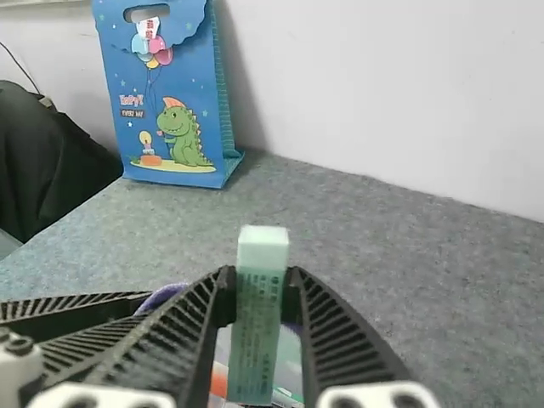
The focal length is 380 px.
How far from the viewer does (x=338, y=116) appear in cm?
48.4

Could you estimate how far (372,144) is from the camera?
47.8cm

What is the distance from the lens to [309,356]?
0.088m

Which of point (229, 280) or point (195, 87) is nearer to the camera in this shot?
point (229, 280)

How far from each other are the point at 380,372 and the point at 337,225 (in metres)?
0.374

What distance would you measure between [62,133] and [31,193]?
0.117 m

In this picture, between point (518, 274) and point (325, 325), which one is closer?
point (325, 325)

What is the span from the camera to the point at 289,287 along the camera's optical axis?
0.401 ft

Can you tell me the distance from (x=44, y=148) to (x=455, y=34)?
64.4cm

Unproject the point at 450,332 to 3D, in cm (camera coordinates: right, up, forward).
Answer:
(14.8, -11.1, 33.4)

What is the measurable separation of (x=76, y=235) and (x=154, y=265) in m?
0.150

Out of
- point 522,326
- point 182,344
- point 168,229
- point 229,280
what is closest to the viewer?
point 182,344

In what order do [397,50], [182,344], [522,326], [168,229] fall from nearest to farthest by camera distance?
[182,344] < [522,326] < [397,50] < [168,229]

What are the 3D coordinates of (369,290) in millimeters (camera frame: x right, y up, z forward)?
(88, -85, 380)

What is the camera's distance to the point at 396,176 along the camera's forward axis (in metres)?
0.481

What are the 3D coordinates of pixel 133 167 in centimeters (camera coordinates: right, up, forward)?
(-22.9, 5.8, 59.6)

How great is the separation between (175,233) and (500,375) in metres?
0.378

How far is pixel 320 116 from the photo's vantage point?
1.644 ft

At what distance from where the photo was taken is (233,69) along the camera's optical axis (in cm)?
54.1

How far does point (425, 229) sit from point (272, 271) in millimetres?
338

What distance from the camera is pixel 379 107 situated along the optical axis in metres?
0.445

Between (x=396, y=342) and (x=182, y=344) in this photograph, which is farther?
(x=396, y=342)

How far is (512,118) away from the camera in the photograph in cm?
36.7
